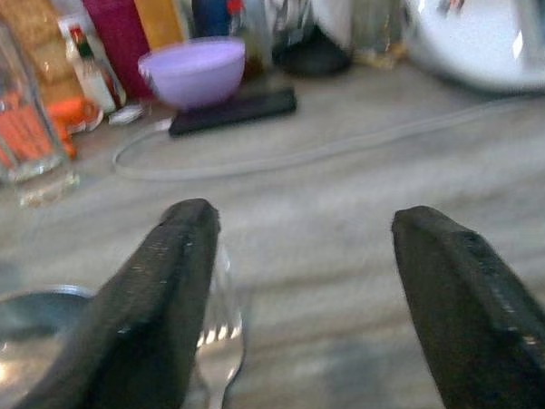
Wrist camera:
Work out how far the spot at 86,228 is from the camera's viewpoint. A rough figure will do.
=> 30 cm
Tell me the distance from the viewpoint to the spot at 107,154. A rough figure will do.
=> 43 cm
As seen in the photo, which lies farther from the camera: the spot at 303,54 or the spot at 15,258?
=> the spot at 303,54
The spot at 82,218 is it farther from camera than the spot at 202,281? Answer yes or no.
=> yes
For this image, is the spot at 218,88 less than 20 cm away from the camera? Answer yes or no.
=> no
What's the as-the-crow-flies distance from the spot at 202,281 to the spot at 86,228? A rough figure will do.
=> 26 cm
